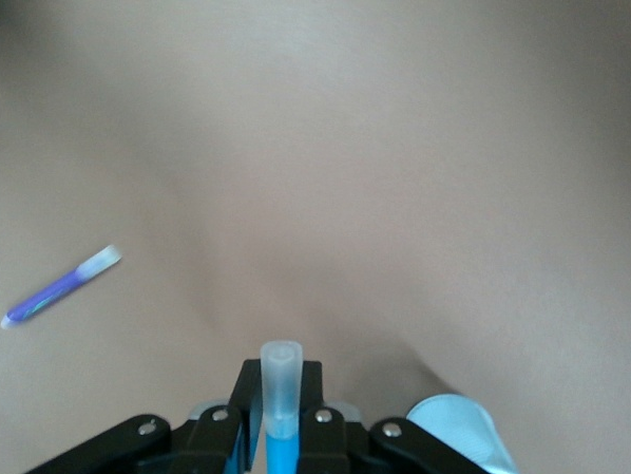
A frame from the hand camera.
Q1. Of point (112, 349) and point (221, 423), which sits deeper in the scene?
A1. point (112, 349)

